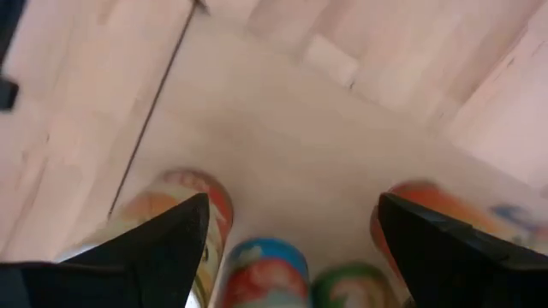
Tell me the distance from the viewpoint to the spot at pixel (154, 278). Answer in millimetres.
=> Maybe 65 millimetres.
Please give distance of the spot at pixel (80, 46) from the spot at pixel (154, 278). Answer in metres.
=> Roughly 0.231 metres.
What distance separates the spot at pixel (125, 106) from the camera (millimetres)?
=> 231 millimetres.
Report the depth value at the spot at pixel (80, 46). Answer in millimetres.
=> Depth: 220 millimetres.
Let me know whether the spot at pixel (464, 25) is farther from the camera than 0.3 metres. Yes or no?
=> No.
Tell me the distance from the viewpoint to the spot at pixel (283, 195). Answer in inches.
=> Around 8.3 inches.
